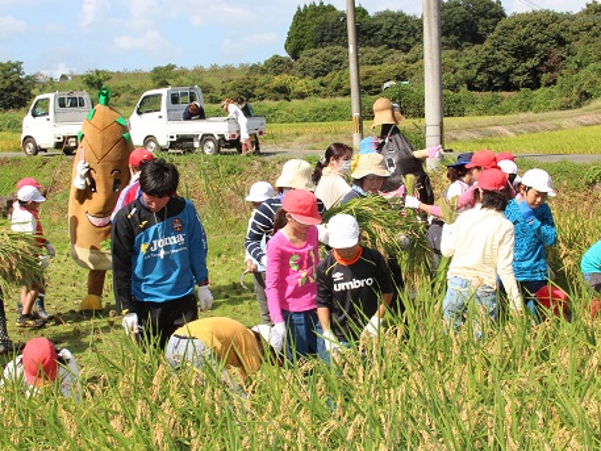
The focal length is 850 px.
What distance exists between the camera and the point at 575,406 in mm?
3044

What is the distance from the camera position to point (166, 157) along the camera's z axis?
1642 centimetres

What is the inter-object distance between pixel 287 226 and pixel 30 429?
2022 mm

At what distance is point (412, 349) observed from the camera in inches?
156

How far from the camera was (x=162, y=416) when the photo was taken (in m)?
3.30

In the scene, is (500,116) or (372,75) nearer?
(500,116)

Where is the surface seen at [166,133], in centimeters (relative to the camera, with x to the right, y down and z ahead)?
(-315, -216, 2004)

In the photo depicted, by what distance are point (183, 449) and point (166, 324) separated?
5.66 feet

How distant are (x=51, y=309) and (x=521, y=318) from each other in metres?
5.39

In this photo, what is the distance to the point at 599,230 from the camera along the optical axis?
7520 mm

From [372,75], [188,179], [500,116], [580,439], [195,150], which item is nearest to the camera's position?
[580,439]

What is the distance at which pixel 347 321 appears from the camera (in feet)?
15.1

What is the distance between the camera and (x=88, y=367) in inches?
162

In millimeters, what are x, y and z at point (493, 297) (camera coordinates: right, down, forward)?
(1137, 425, 5026)

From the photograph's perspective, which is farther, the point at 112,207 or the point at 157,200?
the point at 112,207

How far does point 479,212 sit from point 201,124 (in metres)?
14.8

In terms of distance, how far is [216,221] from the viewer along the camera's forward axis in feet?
43.2

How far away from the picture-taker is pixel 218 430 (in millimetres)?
3155

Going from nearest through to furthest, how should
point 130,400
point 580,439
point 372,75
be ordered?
1. point 580,439
2. point 130,400
3. point 372,75

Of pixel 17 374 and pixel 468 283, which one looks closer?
pixel 17 374

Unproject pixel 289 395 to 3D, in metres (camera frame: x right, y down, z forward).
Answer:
(-0.04, 0.68, 3.42)

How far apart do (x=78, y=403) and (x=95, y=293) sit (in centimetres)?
435

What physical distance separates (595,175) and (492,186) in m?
7.36
